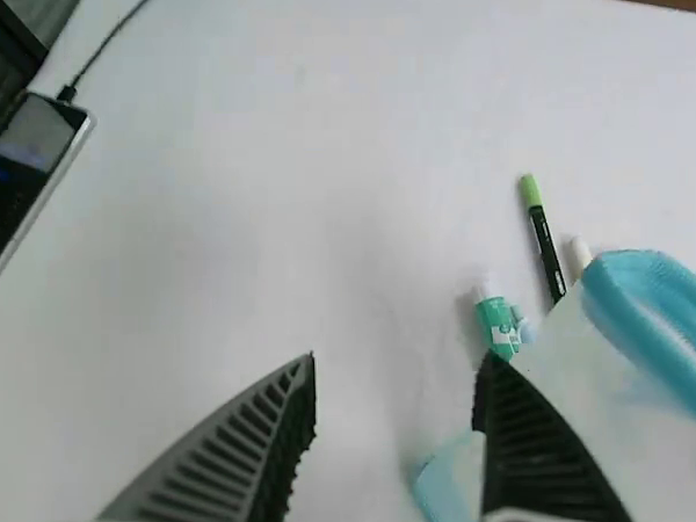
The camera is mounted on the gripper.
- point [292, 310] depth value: 34.0 centimetres
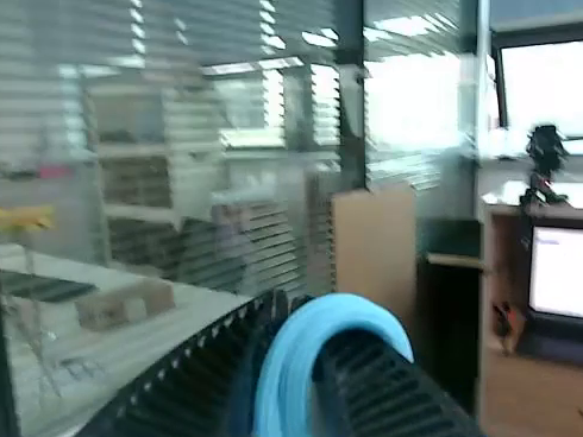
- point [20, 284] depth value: 67.7 centimetres
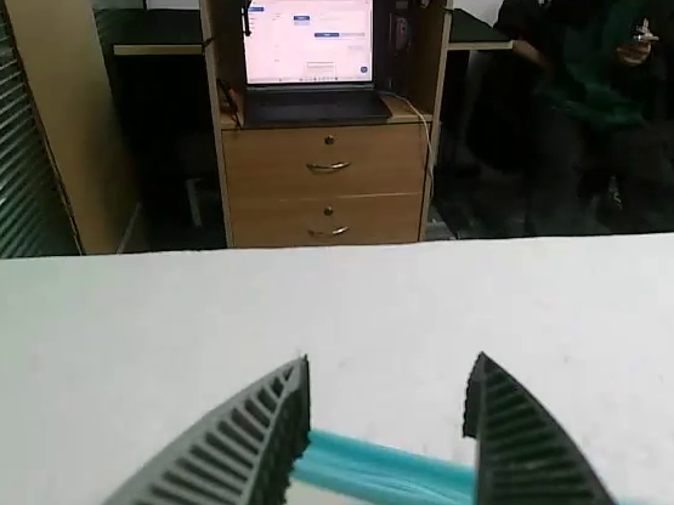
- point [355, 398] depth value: 37.1 centimetres
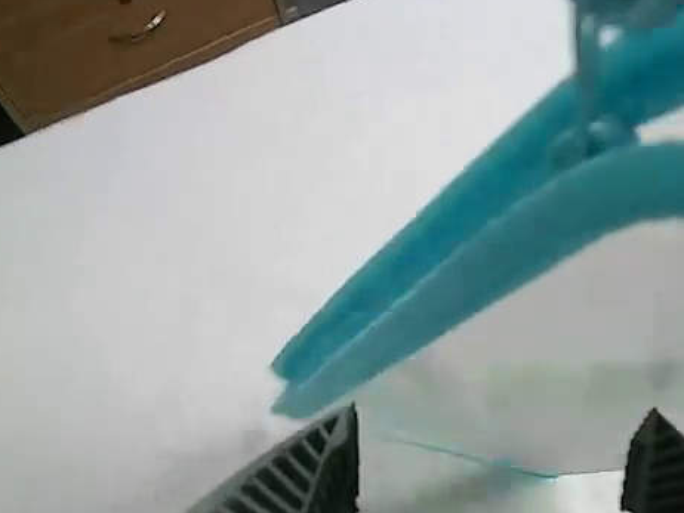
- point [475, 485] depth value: 25.2 centimetres
